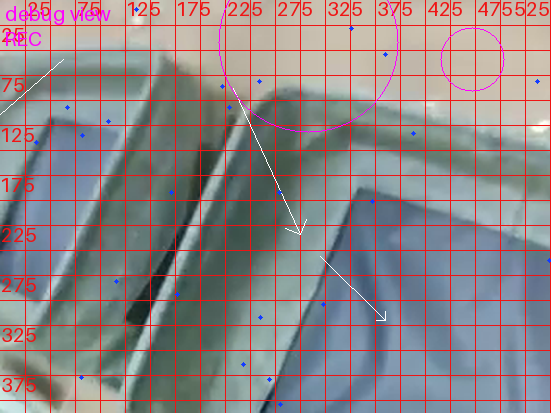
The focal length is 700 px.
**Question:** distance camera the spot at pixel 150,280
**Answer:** about 44.9 cm

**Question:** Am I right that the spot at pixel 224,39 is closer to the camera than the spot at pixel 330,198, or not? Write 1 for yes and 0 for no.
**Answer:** 0

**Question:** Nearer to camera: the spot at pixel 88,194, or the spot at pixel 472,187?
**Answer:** the spot at pixel 472,187

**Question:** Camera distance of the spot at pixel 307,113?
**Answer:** about 40.7 cm

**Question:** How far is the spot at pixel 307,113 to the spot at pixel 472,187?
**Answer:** about 10.2 cm

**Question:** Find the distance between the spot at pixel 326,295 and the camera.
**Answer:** about 42.2 cm

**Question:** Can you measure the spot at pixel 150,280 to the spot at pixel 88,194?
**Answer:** about 17.0 cm

